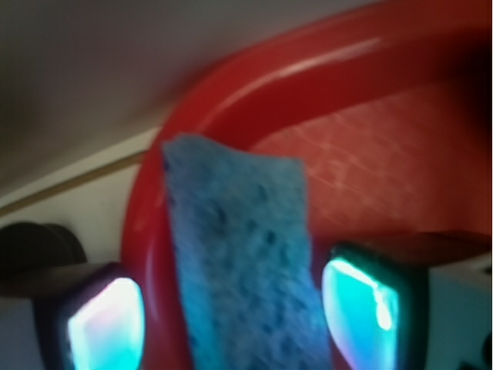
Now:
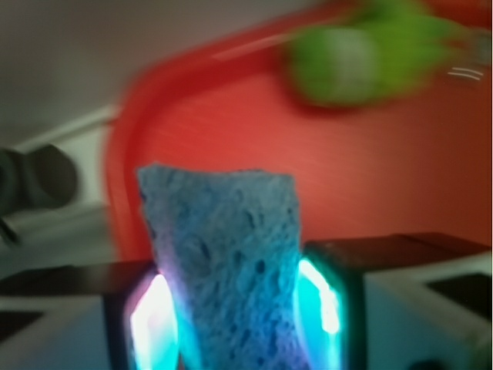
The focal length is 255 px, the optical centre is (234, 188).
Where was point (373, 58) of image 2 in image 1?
out of view
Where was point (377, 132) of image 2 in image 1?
out of view
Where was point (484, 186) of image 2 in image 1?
out of view
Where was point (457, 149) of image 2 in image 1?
out of view
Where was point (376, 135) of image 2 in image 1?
out of view
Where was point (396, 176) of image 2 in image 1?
out of view
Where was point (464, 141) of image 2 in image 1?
out of view
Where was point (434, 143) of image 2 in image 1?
out of view
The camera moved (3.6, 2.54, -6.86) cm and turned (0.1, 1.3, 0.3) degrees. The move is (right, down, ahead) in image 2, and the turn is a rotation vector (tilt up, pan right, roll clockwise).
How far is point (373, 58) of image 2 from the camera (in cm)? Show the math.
Match in image 1: out of view, so can't triangulate
Depth ~ 10.1 cm
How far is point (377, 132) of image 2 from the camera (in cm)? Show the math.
Match in image 1: out of view, so can't triangulate
Depth ~ 12.7 cm
